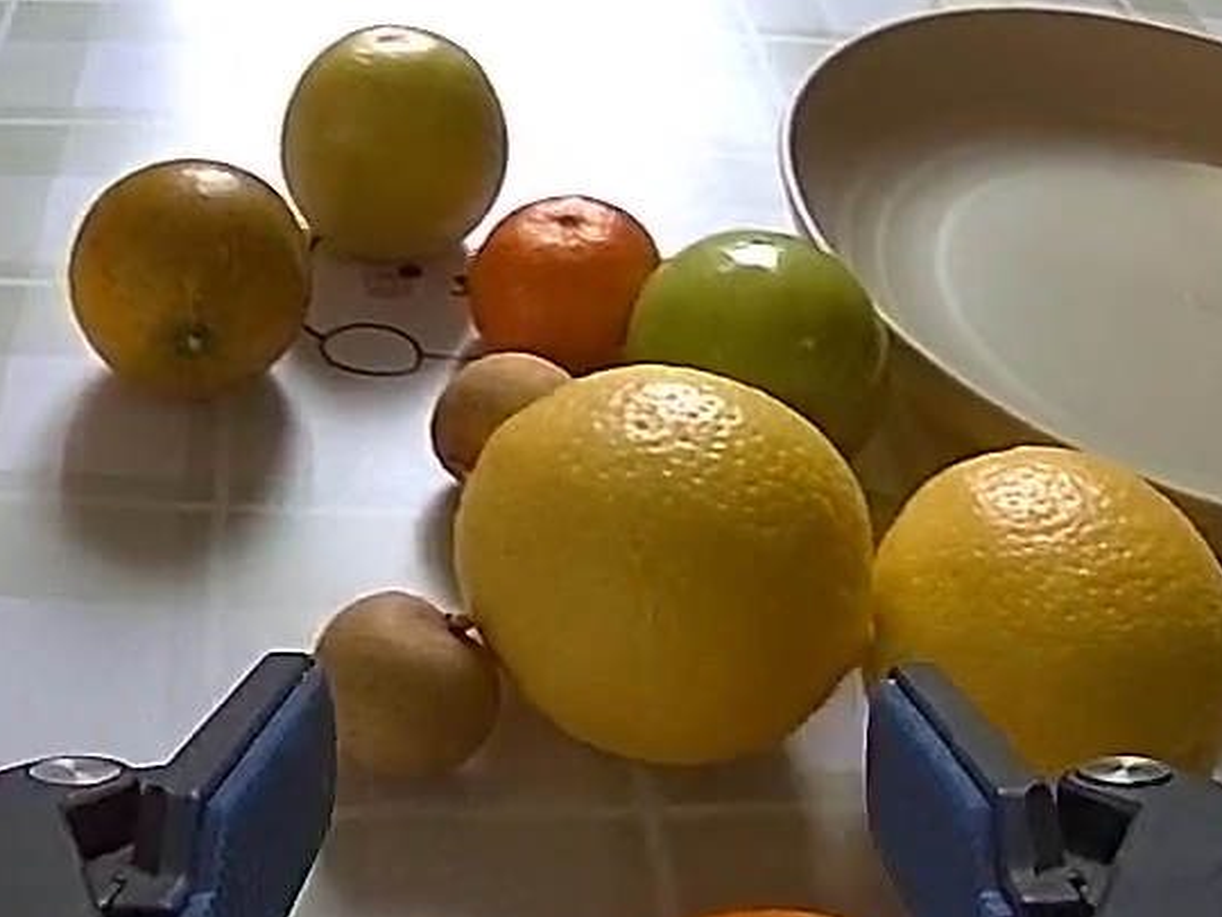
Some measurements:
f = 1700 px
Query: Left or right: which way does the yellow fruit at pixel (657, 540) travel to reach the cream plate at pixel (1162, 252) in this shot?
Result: right
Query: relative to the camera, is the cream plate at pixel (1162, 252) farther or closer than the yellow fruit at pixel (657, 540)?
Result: farther
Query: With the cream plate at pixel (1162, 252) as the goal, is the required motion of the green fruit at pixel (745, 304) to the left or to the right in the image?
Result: right
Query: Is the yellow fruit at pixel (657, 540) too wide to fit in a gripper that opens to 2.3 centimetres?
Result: yes
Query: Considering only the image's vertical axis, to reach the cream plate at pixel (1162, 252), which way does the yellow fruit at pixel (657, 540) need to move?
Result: up
